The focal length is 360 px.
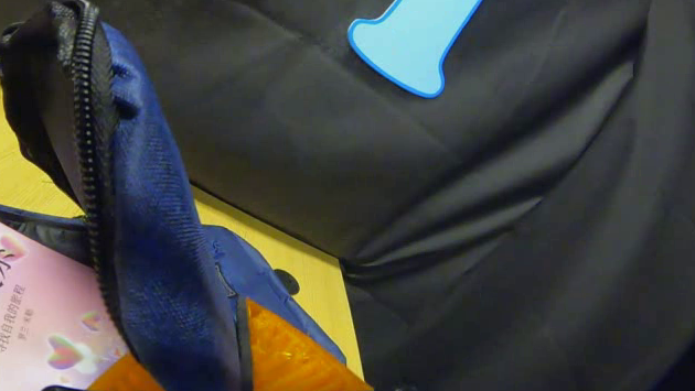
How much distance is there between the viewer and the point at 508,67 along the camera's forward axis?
0.518 m

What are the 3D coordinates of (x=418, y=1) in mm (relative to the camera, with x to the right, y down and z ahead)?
(120, -290, 416)

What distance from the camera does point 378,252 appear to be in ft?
2.272

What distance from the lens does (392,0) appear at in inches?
15.95

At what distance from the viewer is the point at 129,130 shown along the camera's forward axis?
0.063m

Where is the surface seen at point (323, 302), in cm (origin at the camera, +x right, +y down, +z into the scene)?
(-3.0, 20.4, 57.4)

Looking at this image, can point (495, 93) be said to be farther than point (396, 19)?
Yes

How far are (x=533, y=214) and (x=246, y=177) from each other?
65.5cm

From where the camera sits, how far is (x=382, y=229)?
0.653m

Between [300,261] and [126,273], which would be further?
[300,261]

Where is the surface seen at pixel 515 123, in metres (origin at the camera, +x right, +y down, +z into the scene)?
(0.319, -0.130, 0.586)

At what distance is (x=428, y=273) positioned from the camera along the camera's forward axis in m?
0.767

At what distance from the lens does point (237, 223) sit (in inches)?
21.99

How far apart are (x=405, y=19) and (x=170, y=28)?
0.315 meters

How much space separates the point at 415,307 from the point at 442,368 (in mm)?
203

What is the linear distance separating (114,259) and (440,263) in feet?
2.489

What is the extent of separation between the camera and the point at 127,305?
0.061 metres

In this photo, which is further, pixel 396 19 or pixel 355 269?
pixel 355 269

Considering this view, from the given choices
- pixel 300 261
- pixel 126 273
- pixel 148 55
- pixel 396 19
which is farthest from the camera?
pixel 300 261

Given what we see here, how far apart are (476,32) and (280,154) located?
374 mm

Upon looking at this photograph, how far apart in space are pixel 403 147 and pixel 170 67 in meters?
0.366

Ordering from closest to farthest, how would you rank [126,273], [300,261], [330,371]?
[126,273] → [330,371] → [300,261]

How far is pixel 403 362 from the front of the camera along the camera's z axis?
32.80 inches
